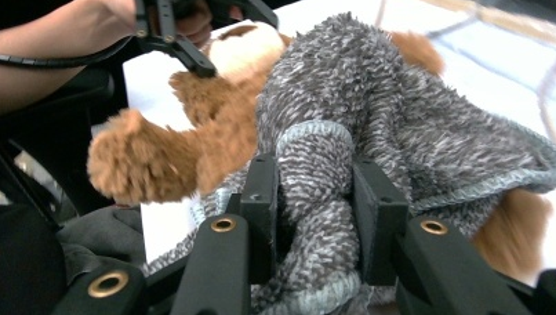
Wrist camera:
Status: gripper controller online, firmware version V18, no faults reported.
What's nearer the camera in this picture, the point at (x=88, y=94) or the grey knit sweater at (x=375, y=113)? That's the grey knit sweater at (x=375, y=113).
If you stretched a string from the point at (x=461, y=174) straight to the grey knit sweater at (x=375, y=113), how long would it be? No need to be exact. I get 4 cm.
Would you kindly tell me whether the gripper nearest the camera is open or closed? It is closed on some grey fabric.
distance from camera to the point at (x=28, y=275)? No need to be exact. 25 cm, roughly.
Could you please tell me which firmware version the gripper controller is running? Version V18
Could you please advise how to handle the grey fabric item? Gently, without snagging its loops.
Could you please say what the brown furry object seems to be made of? It seems to be made of soft plush fabric.
